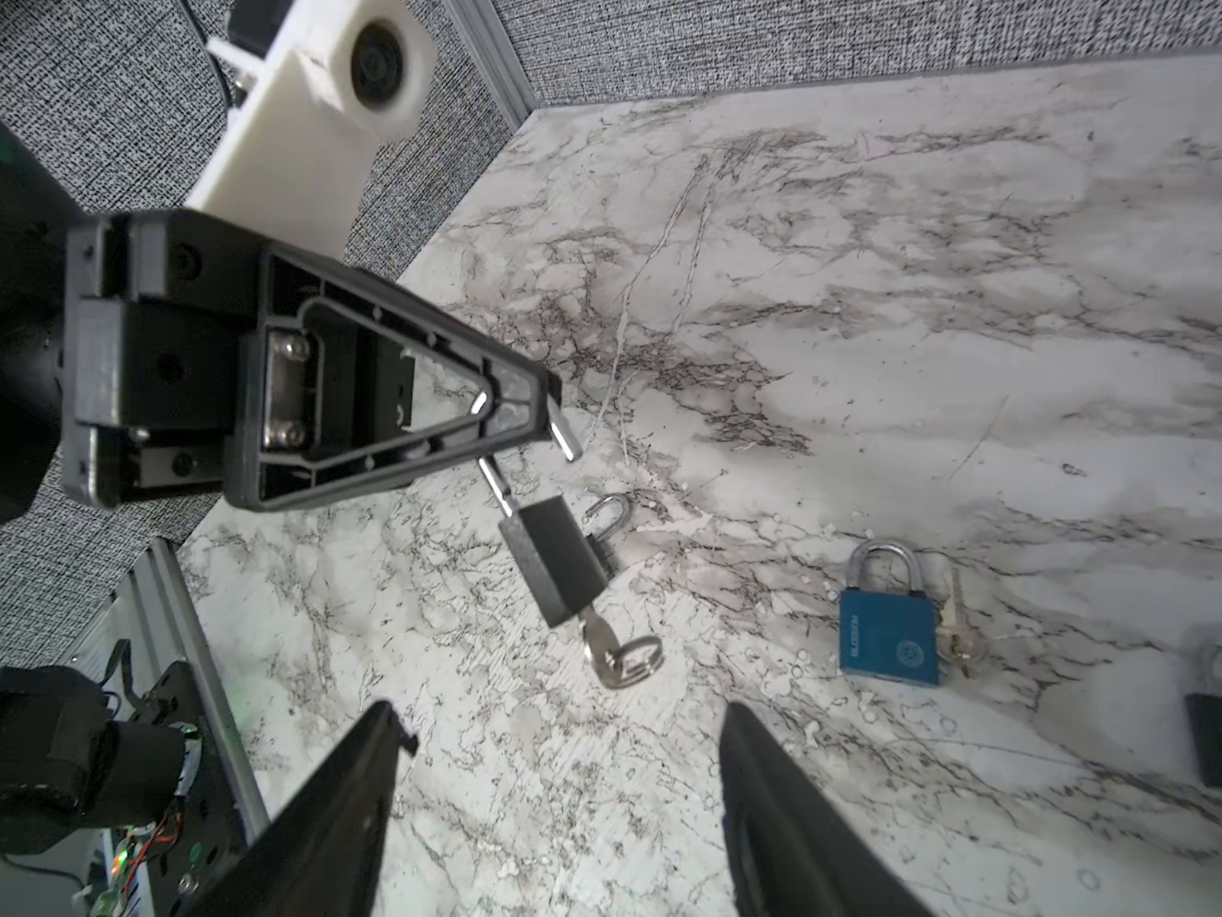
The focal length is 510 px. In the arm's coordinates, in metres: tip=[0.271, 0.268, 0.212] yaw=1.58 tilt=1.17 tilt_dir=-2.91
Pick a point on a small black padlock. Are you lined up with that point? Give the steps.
Small black padlock: at (554, 556)
Going straight down, the gripper lands at: (751, 805)
Error right in the image ≈ -0.006 m
Error up in the image ≈ 0.037 m
Image right, in the arm's axes = (cos(yaw), sin(yaw)) = (cos(1.58), sin(1.58)) = (-0.009, 1.000)
Image up, in the arm's axes = (-sin(yaw), cos(yaw)) = (-1.000, -0.009)
Move = error right × image right + error up × image up = -0.006 × (-0.009, 1.000) + 0.037 × (-1.000, -0.009) = (-0.037, -0.006) m
Goal = tip + move = (0.271, 0.268) + (-0.037, -0.006) = (0.234, 0.262) m
Length of the move = √((-0.037)² + (-0.006)²) = 0.037 m
Lined up (within 0.02 m)? 0.037 ≥ 0.02, so no
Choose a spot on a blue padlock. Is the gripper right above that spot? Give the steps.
Blue padlock: at (886, 627)
Going straight down, the gripper lands at: (751, 805)
Error right in the image ≈ 0.076 m
Error up in the image ≈ 0.059 m
Image right, in the arm's axes = (cos(yaw), sin(yaw)) = (cos(1.58), sin(1.58)) = (-0.009, 1.000)
Image up, in the arm's axes = (-sin(yaw), cos(yaw)) = (-1.000, -0.009)
Move = error right × image right + error up × image up = 0.076 × (-0.009, 1.000) + 0.059 × (-1.000, -0.009) = (-0.060, 0.075) m
Goal = tip + move = (0.271, 0.268) + (-0.060, 0.075) = (0.211, 0.343) m
Length of the move = √((-0.060)² + 0.075²) = 0.096 m
Lined up (within 0.02 m)? 0.096 ≥ 0.02, so no
